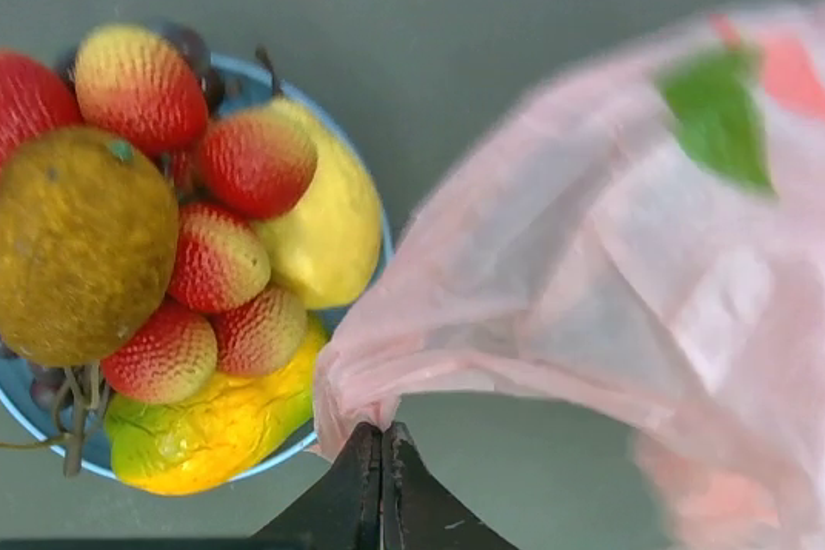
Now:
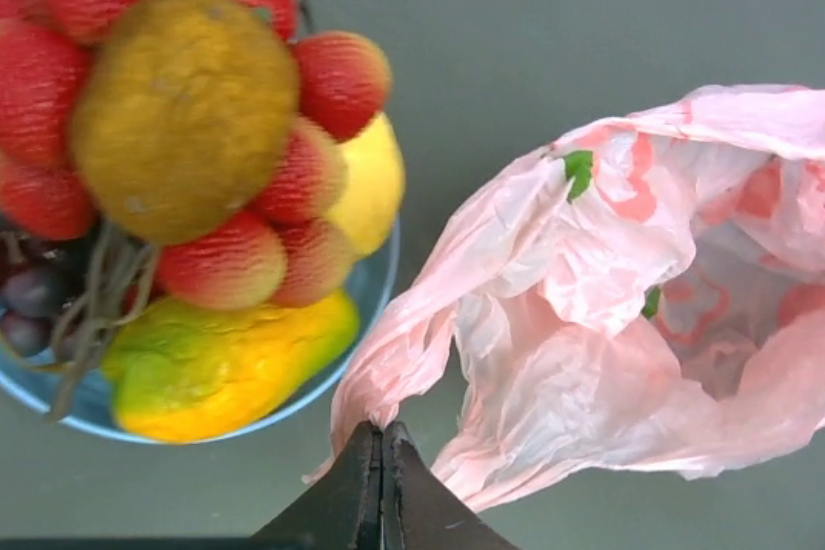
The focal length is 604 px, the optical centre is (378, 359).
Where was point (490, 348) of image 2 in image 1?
hidden
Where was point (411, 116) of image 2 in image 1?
[420, 124]
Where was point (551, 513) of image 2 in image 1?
[590, 542]
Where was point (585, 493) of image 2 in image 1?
[633, 522]
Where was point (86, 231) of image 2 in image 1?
hidden
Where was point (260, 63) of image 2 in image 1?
[103, 213]
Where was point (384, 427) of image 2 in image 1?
on the gripper
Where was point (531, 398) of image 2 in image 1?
hidden
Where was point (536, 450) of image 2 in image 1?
out of view
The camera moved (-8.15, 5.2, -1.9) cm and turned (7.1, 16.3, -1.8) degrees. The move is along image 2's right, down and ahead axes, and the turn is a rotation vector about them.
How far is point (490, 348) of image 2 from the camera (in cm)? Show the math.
Match in image 1: hidden, so can't triangulate
Estimated depth ≈ 19.9 cm
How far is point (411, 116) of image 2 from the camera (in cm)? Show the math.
Match in image 1: (420, 124)
Lens distortion: small
Without the rotation = (420, 124) rotated by (-7.1, -16.3, 1.8) degrees = (254, 202)
Shift in x = 254 − 411 = -157 px
Pixels from centre = 254 − 378 = -124 px
Depth = (focal length × move right − pixels from centre × move ahead) ÷ shift = (604 × (-8.15) − (-124) × (-1.9)) ÷ (-157) = (-4922.6 − 235.6) ÷ (-157) = -5158.2 ÷ (-157) = 32.9 cm
